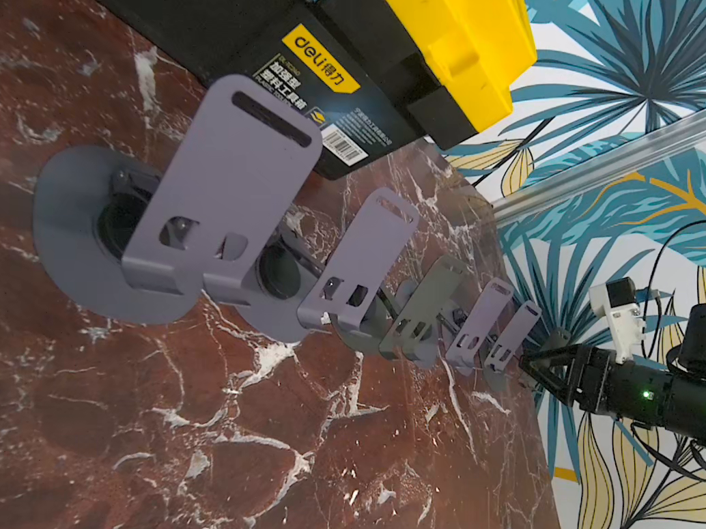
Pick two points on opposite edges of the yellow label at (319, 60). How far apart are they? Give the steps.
True size: about 4.9 cm
Opposite edges: (291, 32), (351, 92)
Size in pixels = sqrt((351 - 291)^2 + (92 - 32)^2) = 85 px
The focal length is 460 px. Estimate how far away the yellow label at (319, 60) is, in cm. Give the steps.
Depth = focal length * true size / size in pixels = 460 * 4.9 / 85 = 26.5 cm
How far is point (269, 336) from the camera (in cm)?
29.0
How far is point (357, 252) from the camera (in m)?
0.263
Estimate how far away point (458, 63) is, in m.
0.274
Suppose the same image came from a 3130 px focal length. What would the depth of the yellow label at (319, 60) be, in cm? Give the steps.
Depth = focal length * true size / size in pixels = 3130 * 4.9 / 85 = 180.4 cm
